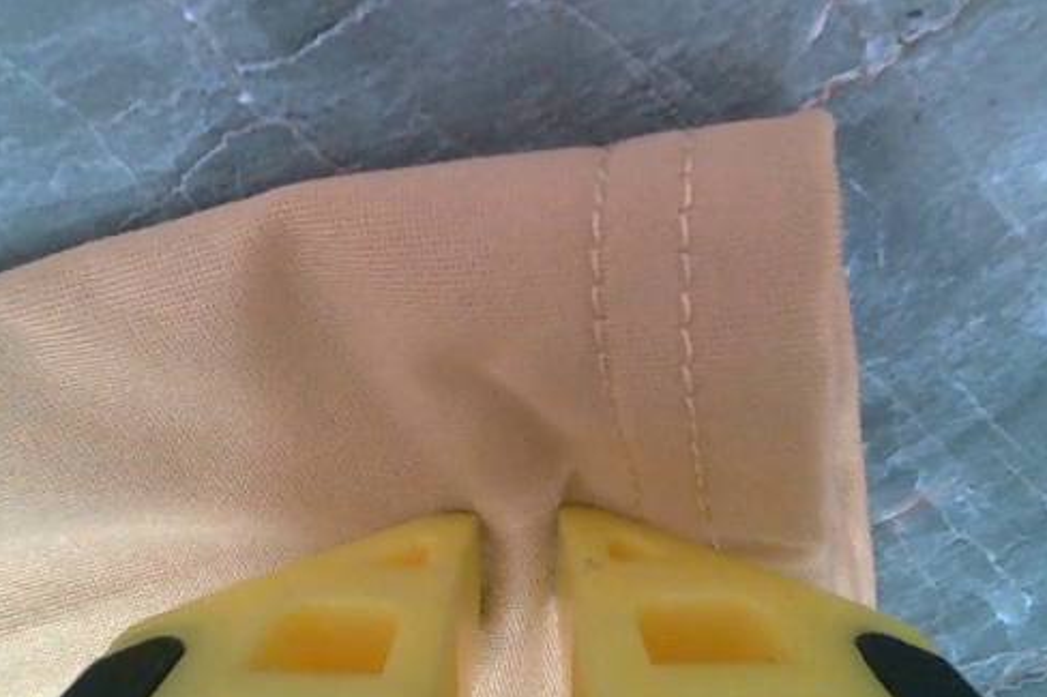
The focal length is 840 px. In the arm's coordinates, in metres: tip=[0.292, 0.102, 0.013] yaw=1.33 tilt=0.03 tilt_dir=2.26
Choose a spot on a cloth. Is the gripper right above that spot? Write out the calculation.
Cloth: at (80, 440)
Where the gripper would land: (518, 544)
Offset right in the image ≈ -0.041 m
Offset up in the image ≈ 0.020 m
Image right, in the arm's axes = (cos(yaw), sin(yaw)) = (cos(1.33), sin(1.33)) = (0.238, 0.971)
Image up, in the arm's axes = (-sin(yaw), cos(yaw)) = (-0.971, 0.238)
Move = offset right × image right + offset up × image up = -0.041 × (0.238, 0.971) + 0.020 × (-0.971, 0.238) = (-0.029, -0.035) m
New position = tip + move = (0.292, 0.102) + (-0.029, -0.035) = (0.263, 0.067) m
Distance to move = √((-0.029)² + (-0.035)²) = 0.045 m
Lined up (within 0.02 m)? 0.045 ≥ 0.02, so no
